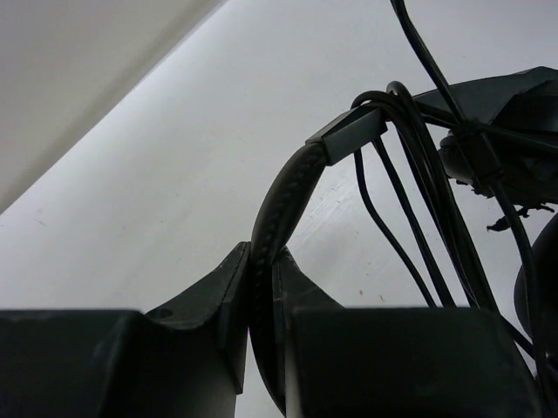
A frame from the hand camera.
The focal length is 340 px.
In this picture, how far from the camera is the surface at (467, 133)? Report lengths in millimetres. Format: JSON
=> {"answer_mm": 117}
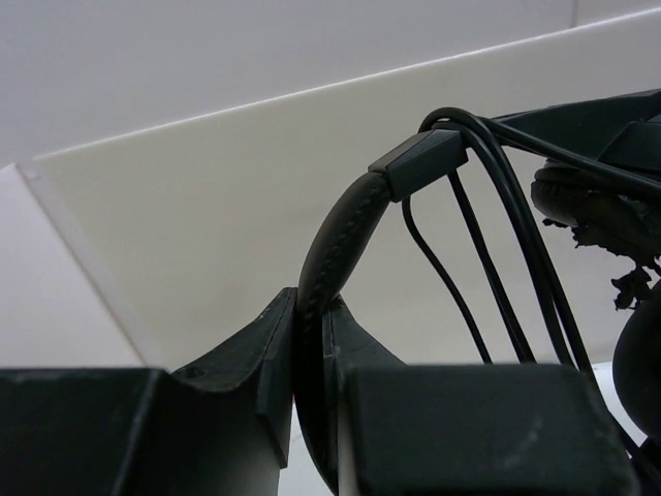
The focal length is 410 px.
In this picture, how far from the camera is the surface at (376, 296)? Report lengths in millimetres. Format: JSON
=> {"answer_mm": 622}
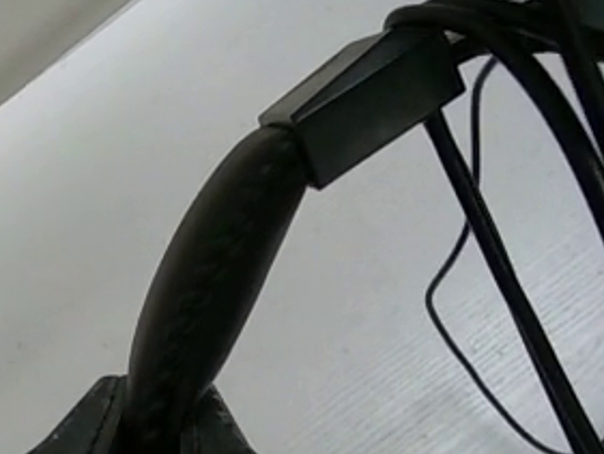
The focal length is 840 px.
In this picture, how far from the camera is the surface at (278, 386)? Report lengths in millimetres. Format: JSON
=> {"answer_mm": 491}
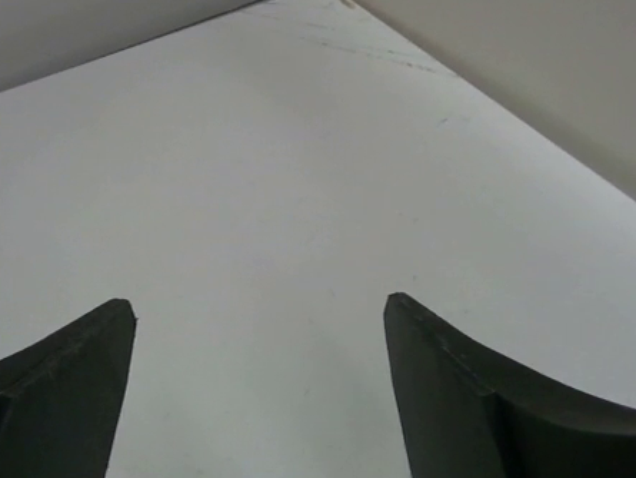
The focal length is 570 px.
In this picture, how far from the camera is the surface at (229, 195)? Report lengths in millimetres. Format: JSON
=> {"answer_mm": 487}
